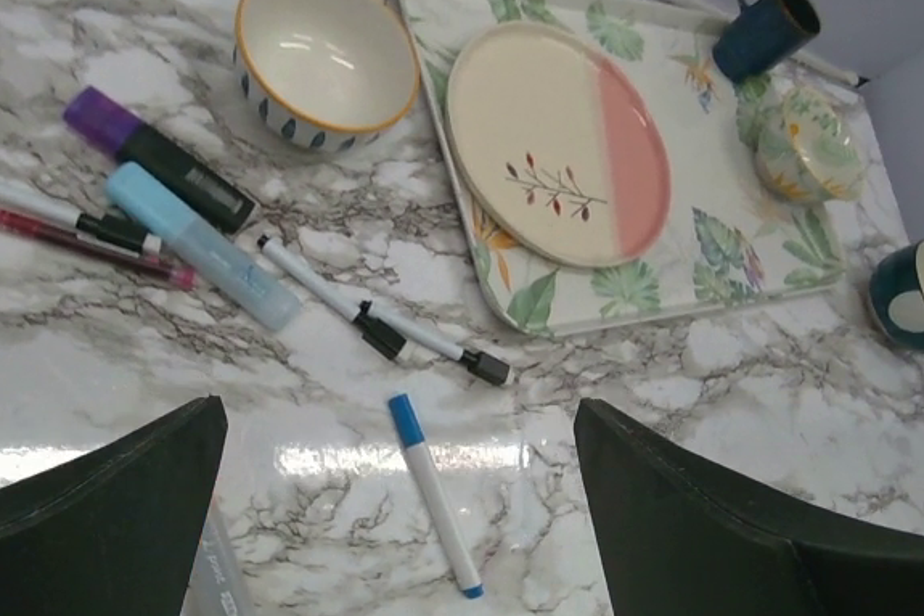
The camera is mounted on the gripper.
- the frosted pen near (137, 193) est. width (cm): 2.2
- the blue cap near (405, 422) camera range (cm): 36.7
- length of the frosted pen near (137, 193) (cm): 11.6
